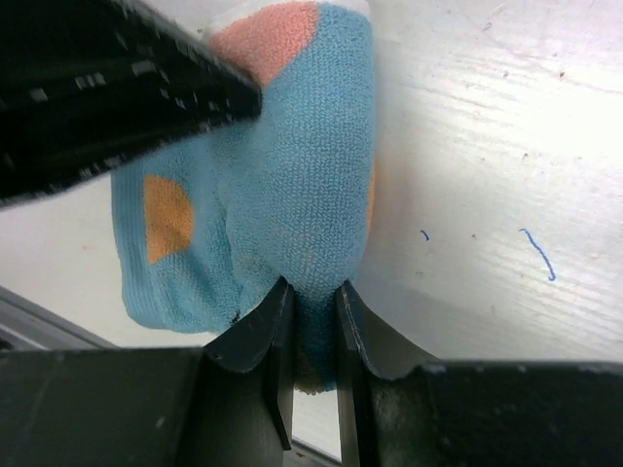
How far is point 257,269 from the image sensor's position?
0.140m

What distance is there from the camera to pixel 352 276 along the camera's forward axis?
13.4cm

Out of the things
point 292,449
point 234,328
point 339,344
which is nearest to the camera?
point 234,328

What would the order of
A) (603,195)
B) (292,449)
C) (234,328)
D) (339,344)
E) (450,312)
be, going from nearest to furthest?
(234,328) → (339,344) → (603,195) → (450,312) → (292,449)

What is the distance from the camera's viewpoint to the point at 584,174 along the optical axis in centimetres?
14.1

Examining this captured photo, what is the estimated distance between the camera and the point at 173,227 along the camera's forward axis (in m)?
0.170

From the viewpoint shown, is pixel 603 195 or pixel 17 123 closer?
pixel 17 123

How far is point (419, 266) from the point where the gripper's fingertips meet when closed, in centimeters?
4.9

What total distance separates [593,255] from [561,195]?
0.026m

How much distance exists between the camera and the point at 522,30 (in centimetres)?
13.9

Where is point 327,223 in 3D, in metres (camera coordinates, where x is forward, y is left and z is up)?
(0.124, -0.003, 0.005)

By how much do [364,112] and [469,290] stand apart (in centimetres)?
8.8

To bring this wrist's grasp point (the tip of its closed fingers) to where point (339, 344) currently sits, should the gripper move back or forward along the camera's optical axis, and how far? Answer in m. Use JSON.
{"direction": "back", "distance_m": 0.036}

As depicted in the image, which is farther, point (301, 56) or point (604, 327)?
point (604, 327)

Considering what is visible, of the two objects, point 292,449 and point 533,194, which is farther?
point 292,449

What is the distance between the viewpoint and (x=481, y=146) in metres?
0.151

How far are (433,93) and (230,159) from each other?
0.085 metres

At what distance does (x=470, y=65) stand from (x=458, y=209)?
56 mm

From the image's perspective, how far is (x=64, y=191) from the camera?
110 mm

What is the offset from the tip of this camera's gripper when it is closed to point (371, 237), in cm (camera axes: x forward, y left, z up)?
(2.4, -2.5, 1.9)

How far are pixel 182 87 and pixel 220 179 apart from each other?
46 millimetres

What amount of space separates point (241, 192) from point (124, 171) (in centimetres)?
6.9

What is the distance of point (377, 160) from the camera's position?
16.6 cm

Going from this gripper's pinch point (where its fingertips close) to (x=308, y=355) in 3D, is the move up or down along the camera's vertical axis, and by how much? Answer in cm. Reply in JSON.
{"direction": "down", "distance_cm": 2.1}

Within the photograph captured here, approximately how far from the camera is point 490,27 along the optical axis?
0.142 meters

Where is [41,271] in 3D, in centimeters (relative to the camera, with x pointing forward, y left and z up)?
(25.0, 18.4, -2.1)

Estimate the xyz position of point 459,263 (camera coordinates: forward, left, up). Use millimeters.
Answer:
(162, -60, -10)
